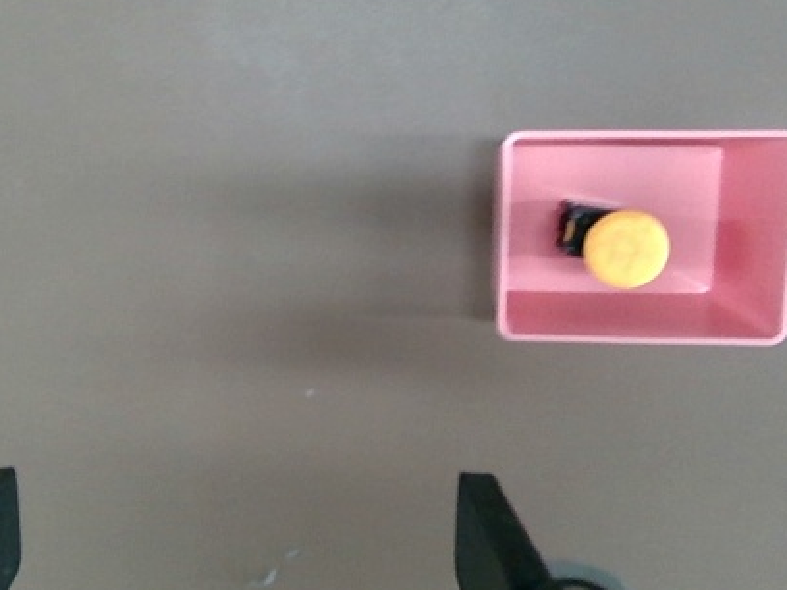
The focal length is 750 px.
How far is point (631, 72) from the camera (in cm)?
43.1
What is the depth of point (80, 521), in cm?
50.7
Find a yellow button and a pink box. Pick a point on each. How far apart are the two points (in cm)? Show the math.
Yellow button: pixel (625, 247), depth ≈ 35.8 cm
Pink box: pixel (724, 189), depth ≈ 43.1 cm
Difference in the image plane ≈ 9.6 cm
Depth difference = 43.1 - 35.8 = 7.3 cm
Total distance = √(difference in the image plane² + depth difference²) = √(9.6² + 7.3²) = 12.1 cm
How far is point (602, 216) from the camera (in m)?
0.366
